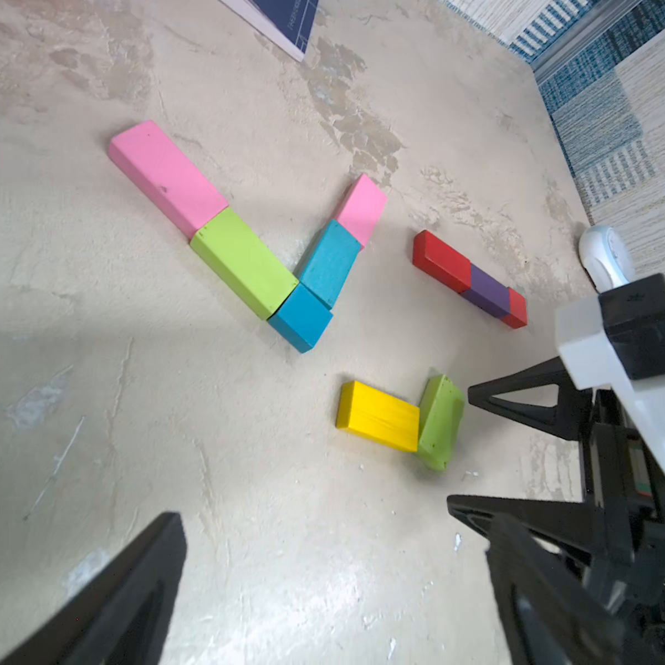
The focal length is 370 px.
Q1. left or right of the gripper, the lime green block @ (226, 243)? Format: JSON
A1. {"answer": "left"}

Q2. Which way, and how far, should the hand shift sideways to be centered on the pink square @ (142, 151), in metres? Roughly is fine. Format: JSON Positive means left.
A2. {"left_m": 0.11}

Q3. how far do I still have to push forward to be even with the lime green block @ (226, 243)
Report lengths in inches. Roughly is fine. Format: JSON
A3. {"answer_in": 6}

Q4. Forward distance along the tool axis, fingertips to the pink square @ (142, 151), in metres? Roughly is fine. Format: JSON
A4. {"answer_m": 0.16}

